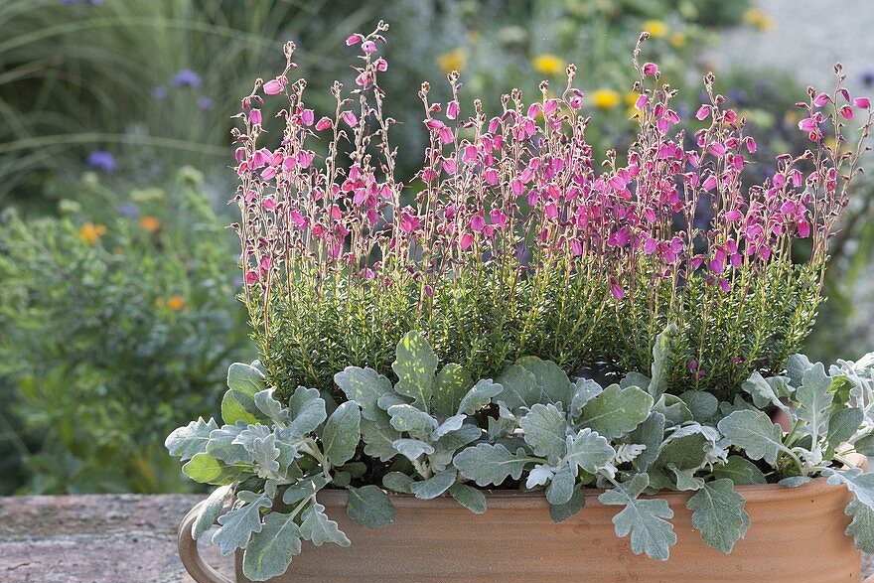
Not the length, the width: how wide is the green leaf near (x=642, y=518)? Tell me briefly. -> 37 millimetres wide.
